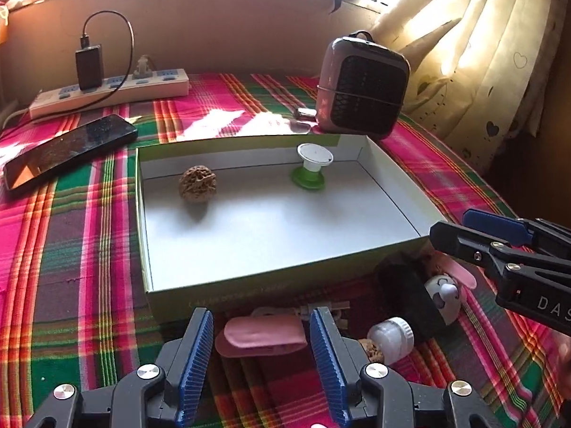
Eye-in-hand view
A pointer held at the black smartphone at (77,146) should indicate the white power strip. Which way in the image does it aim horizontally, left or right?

right

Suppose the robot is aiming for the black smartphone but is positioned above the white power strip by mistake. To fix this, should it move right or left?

left

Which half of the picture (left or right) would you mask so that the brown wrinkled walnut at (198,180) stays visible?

right

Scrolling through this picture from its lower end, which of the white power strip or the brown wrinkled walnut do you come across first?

the brown wrinkled walnut

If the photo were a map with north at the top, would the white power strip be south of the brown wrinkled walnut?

no

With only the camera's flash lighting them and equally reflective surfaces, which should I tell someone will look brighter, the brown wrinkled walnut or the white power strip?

the brown wrinkled walnut

